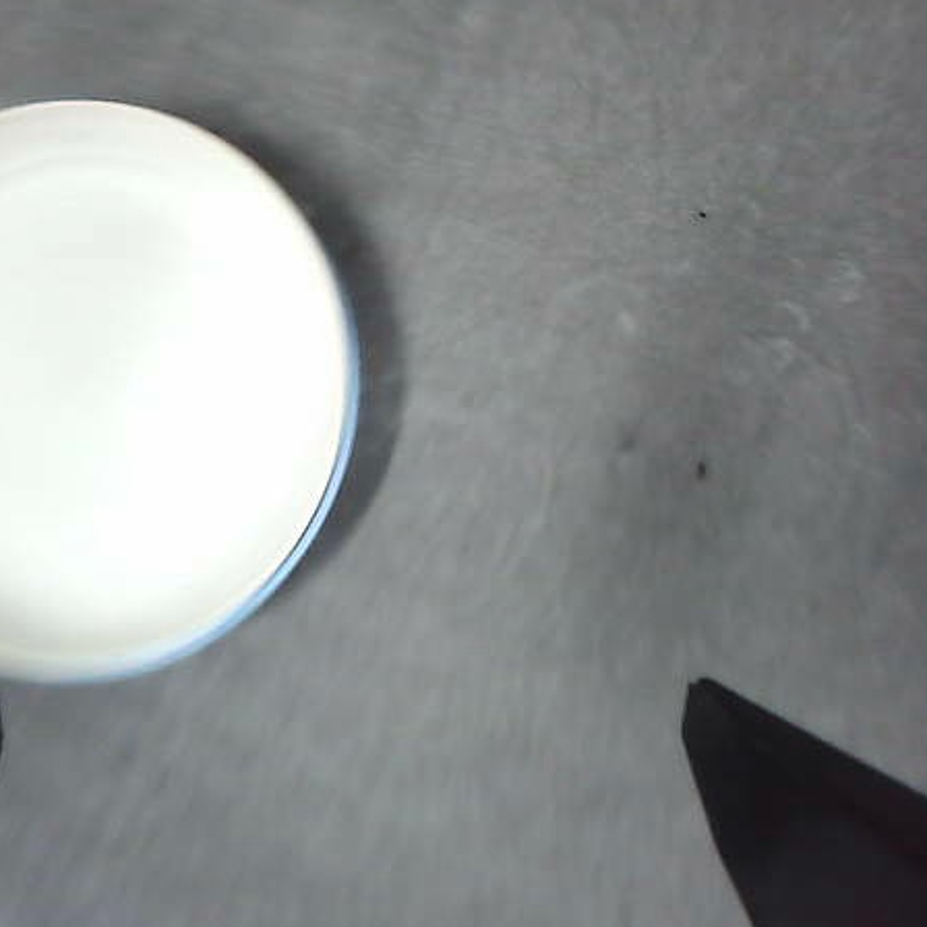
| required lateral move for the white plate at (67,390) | left |
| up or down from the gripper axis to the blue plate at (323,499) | down |
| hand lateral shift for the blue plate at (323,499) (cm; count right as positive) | -0.6 |
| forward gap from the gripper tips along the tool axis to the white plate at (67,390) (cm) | 23.4 |
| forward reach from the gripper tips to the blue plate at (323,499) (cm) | 17.8 |
